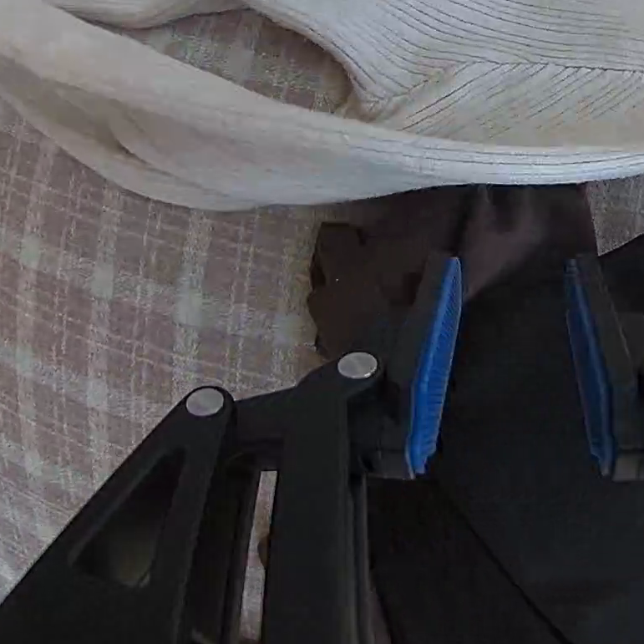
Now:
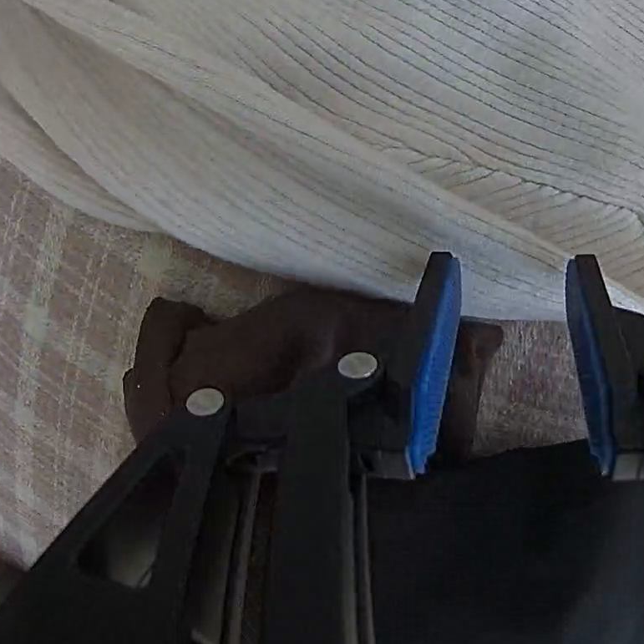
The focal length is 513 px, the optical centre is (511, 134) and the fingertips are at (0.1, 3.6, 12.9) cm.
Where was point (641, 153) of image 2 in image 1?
[635, 32]
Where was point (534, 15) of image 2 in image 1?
out of view
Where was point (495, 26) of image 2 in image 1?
out of view
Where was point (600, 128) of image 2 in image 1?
[601, 21]
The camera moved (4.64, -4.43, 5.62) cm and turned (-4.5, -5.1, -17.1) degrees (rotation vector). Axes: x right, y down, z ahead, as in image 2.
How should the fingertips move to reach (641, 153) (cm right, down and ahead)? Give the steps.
In image 1: (635, 32)
Lens distortion: small
Without the rotation = (635, 32) rotated by (4.5, 5.1, 17.1) degrees = (718, 37)
Disparity in y = 37 - 153 = -116 px
Pixels from centre = 37 - 134 = -97 px
Depth = (focal length × move down - pixels from centre × move ahead) / disparity = (513 × (-4.43) - (-97) × 5.62) / (-116) = (-2272.59 - (-545.14)) / (-116) = -1727.45 / (-116) = 14.9 cm
Right of the camera = (x - centre x) × depth / focal length = (641 - 511) × 14.9 / 513 = 3.8 cm
Down from the camera = (y - centre y) × depth / focal length = (153 - 134) × 14.9 / 513 = 0.6 cm
From the fingertips = (right, down, depth) - fingertips = (3.8, 0.6, 14.9) - (0.1, 3.6, 12.9) = (3.7, -3.0, 2.0) cm
Between the fingers? no
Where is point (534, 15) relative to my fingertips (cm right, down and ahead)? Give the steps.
In image 1: out of view, so can't triangulate
Depth by eye ≈ 14.2 cm
Right of the camera = (x - centre x) × depth / focal length = (534 - 511) × 14.2 / 513 = 0.6 cm
Down from the camera = (y - centre y) × depth / focal length = (15 - 134) × 14.2 / 513 = -3.3 cm
From the fingertips = (right, down, depth) - fingertips = (0.6, -3.3, 14.2) - (0.1, 3.6, 12.9) = (0.5, -6.9, 1.3) cm
Between the fingers? no
